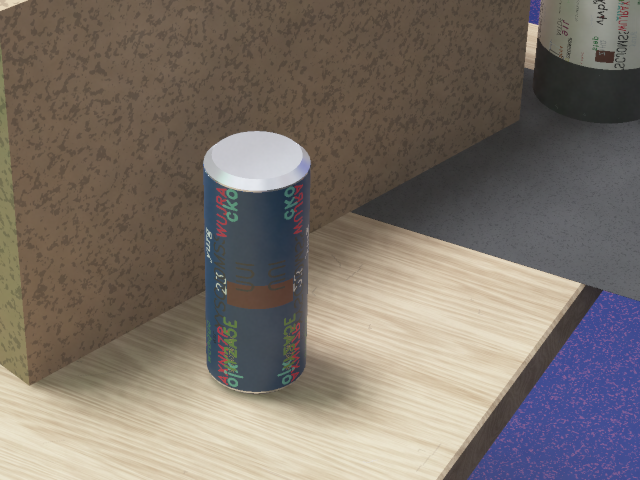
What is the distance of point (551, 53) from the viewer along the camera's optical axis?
47.70 inches

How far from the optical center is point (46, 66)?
35.17 inches

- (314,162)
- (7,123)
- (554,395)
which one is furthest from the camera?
(554,395)

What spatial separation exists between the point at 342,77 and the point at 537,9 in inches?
65.29

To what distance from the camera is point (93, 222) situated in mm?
964

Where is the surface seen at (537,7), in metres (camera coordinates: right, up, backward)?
(0.312, 0.334, -2.682)

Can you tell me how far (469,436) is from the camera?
0.96m

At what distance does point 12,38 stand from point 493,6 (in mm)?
372

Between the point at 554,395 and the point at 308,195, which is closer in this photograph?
the point at 308,195

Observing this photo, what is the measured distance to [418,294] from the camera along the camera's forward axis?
3.468 feet

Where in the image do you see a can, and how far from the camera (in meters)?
(256,260), 0.926 meters

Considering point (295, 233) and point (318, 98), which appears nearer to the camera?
point (295, 233)

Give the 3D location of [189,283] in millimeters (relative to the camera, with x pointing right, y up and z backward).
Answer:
(-73, -24, -1042)

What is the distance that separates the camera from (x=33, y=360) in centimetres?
97.5

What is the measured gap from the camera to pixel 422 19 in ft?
3.59

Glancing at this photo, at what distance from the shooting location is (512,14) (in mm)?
1161

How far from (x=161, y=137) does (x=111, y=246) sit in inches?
2.50

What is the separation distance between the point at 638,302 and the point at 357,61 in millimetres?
1095
